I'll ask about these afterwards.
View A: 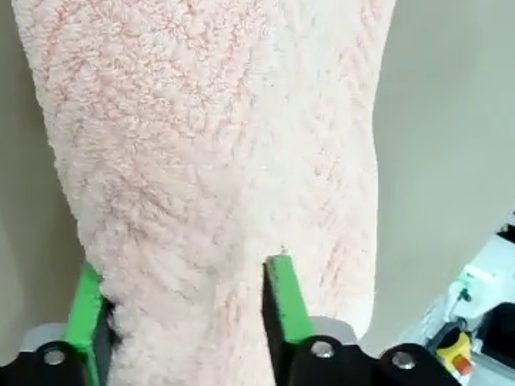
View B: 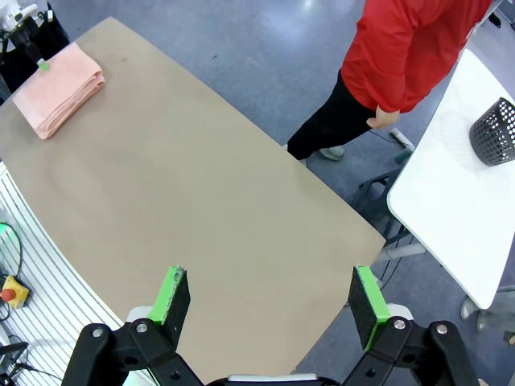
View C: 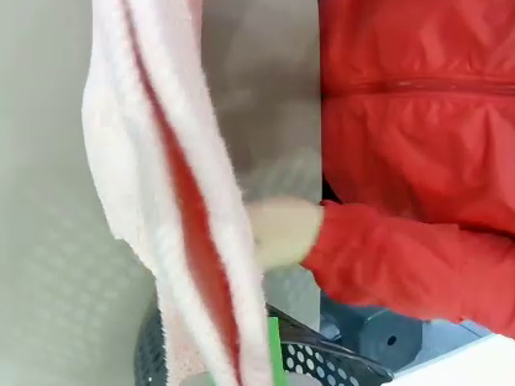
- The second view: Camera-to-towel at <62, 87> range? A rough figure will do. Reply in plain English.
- The distance between the lens and the towel at <62, 87> is 66 cm.
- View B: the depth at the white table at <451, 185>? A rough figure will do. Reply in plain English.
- The distance from the camera to the white table at <451, 185> is 85 cm.
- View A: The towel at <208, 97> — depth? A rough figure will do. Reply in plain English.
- Looking through the camera, the towel at <208, 97> is about 16 cm away.
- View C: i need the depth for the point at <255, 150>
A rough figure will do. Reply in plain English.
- Along the camera's viewing axis, the point at <255, 150> is 53 cm out.
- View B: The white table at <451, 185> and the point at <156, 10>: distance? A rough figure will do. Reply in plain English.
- The distance of the white table at <451, 185> from the point at <156, 10> is about 241 cm.
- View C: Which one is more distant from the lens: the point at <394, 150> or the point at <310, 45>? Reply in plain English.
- Checking the point at <394, 150> against the point at <310, 45>, the farther from the camera turns out to be the point at <310, 45>.
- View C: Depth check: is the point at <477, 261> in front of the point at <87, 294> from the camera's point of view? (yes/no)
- yes
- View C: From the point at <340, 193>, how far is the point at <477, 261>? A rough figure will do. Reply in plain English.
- Going straight from the point at <340, 193> to the point at <477, 261> covers 24 cm.
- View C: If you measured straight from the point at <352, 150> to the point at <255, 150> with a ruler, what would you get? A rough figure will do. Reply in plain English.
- As the crow flies, the point at <352, 150> to the point at <255, 150> is 12 cm.
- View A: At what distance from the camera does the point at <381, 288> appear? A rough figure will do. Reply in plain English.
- The z-distance from the camera to the point at <381, 288> is 46 cm.
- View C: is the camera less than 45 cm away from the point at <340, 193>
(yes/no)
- no
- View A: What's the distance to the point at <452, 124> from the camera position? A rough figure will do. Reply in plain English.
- The point at <452, 124> is at a depth of 47 cm.
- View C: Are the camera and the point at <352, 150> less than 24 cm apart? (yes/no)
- no
